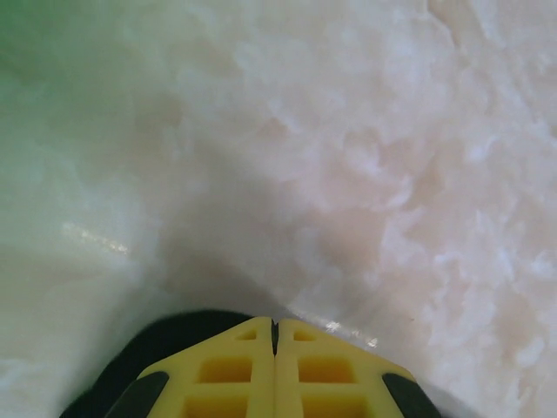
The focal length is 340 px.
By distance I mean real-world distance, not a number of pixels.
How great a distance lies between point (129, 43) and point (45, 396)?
0.492 feet

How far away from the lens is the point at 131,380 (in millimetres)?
147

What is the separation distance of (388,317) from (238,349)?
0.14 m

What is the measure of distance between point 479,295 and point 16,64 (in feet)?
0.86

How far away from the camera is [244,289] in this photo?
16.2 cm

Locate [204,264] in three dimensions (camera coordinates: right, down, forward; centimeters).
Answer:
(-3.1, 2.4, 15.6)

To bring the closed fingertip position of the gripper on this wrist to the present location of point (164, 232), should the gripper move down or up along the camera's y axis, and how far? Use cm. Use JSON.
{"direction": "up", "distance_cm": 2.5}

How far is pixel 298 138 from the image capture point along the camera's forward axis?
168mm

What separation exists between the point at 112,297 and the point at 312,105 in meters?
0.13

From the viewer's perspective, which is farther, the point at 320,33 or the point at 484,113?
the point at 484,113

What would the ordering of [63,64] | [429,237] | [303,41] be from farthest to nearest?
1. [429,237]
2. [303,41]
3. [63,64]

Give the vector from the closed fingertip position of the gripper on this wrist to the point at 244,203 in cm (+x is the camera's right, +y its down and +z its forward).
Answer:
(-1.4, -3.8, 6.7)

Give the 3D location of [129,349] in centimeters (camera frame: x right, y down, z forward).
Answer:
(-6.2, 5.9, 14.6)

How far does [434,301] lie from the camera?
0.20 metres

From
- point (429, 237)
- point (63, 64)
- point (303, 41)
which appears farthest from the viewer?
point (429, 237)

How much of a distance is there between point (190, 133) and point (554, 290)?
0.25m

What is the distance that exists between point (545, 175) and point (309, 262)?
174 millimetres

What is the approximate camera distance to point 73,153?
0.14 metres

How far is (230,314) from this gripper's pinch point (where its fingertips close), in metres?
0.07

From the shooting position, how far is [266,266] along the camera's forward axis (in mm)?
165

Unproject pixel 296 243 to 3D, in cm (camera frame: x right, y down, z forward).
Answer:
(1.2, 1.5, 16.9)

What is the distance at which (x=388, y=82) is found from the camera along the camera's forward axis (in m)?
0.18

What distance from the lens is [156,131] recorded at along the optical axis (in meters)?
0.15

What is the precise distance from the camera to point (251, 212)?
16.2 centimetres

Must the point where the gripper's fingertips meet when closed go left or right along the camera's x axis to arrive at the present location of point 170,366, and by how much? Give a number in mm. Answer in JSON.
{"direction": "left", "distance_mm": 21}

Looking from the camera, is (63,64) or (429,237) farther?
(429,237)

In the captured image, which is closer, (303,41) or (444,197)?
(303,41)
